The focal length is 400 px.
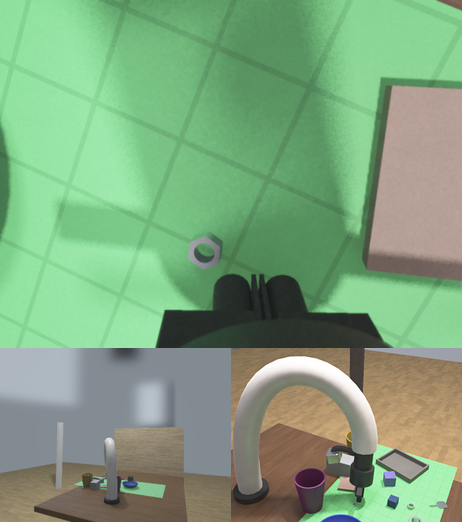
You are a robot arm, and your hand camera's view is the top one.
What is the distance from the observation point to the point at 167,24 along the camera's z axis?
0.116m

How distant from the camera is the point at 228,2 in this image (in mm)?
113

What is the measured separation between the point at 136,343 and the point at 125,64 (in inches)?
3.70

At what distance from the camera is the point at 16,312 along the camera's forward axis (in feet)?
0.478

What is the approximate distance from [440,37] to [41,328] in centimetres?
15.9

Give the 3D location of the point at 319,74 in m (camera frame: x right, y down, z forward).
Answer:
(0.025, -0.028, 0.113)

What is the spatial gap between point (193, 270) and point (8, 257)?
0.220 feet

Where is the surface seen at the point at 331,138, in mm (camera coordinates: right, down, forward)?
(29, -10, 116)

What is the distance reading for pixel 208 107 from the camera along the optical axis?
120 mm

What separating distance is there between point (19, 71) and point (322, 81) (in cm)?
9.4

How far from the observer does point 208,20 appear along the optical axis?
4.50 inches

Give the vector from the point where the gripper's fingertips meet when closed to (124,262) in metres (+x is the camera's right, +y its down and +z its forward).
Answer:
(-0.044, -0.007, 0.012)

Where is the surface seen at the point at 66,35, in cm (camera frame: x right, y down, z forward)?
(-5.0, -4.2, 12.1)

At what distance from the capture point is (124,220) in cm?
13.2

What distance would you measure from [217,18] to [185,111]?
0.092ft

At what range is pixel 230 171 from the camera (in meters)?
0.123

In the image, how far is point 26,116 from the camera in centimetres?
12.9

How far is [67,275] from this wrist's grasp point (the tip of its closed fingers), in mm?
67

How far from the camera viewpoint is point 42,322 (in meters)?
0.145

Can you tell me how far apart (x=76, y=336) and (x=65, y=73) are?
0.091m
